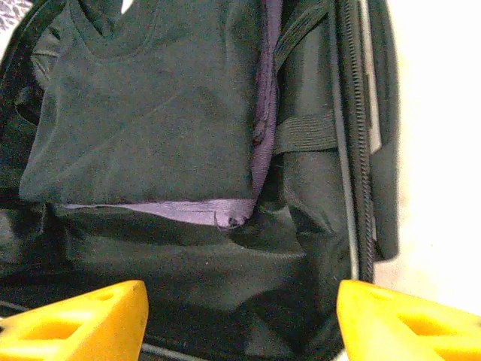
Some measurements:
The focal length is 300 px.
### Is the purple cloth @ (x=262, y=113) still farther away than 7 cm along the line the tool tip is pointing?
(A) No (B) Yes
B

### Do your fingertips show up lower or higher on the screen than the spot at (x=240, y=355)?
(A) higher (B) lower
A

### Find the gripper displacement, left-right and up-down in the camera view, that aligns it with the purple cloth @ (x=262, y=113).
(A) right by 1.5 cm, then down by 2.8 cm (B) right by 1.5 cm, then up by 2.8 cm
B

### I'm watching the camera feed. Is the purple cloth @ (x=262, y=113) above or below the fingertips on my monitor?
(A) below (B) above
B

